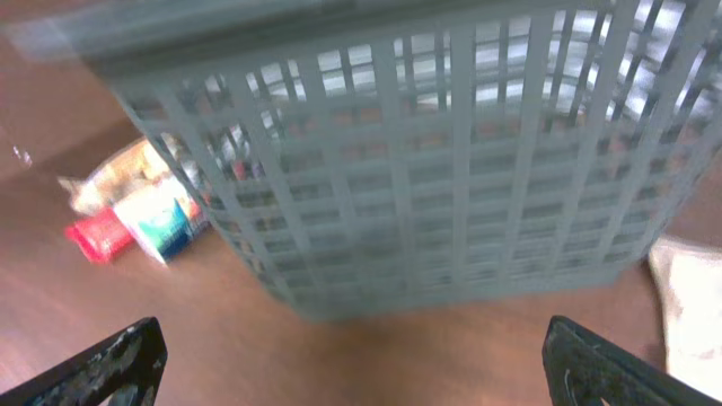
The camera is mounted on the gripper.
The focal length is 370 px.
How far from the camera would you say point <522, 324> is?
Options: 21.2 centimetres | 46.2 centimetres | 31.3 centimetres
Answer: 31.3 centimetres
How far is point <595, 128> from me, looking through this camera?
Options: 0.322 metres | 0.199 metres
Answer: 0.199 metres
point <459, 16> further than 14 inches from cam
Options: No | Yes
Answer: No
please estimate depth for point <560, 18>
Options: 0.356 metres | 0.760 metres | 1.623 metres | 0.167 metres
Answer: 0.167 metres
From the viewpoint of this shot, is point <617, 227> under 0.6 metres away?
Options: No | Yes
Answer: Yes
